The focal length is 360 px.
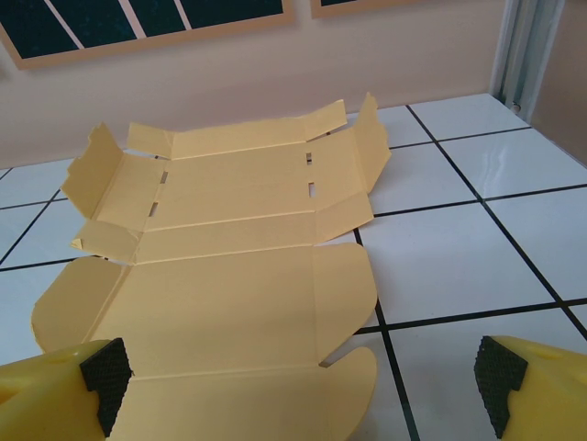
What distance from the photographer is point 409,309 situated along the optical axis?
0.212 meters

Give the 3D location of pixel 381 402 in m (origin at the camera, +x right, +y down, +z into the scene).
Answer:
(0.042, 0.086, 0.173)

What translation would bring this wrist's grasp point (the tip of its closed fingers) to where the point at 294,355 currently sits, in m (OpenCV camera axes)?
(-0.001, 0.034, 0.096)

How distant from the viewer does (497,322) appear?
198 mm

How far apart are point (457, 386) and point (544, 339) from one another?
0.055m

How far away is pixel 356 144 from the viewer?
13.09 inches

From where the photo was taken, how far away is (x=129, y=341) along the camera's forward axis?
213mm

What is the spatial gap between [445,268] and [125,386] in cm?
19.9

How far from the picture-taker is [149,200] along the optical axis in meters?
0.335

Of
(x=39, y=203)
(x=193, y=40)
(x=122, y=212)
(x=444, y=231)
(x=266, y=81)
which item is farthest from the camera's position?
(x=266, y=81)

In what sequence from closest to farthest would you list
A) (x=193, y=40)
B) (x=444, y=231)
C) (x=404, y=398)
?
1. (x=404, y=398)
2. (x=444, y=231)
3. (x=193, y=40)

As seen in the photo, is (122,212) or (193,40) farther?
(193,40)

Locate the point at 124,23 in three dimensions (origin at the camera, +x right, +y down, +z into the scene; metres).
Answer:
(-0.188, -0.224, 0.400)

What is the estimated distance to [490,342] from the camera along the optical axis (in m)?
0.087

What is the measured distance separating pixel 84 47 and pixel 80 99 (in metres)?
0.065

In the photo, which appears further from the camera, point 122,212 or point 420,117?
point 420,117

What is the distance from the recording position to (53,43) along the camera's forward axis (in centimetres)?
40.9

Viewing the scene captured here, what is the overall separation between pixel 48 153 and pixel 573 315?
0.585 metres

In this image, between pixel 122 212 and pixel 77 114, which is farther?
pixel 77 114

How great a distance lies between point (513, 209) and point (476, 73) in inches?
10.49

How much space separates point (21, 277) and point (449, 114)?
43.9 centimetres

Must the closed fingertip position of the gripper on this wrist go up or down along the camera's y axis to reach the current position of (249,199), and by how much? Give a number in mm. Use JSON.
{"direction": "up", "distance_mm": 56}

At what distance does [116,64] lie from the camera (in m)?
0.426

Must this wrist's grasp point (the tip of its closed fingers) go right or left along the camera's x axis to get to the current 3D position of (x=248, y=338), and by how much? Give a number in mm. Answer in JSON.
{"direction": "left", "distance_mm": 27}

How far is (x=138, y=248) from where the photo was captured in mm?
290

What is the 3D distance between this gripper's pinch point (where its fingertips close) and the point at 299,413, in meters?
0.092

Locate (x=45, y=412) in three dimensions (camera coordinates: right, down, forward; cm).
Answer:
(-4.5, 3.4, 6.5)
